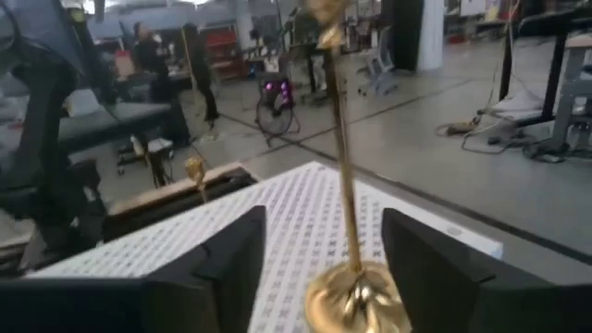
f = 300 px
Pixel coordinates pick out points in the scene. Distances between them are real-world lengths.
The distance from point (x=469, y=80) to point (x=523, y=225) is 325.4 cm.
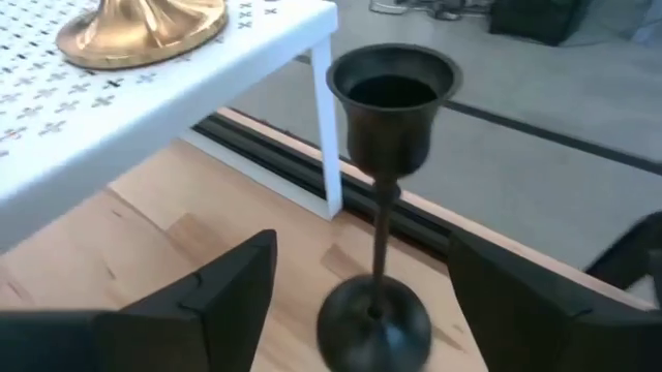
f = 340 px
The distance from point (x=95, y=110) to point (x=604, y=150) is 188.5 cm.
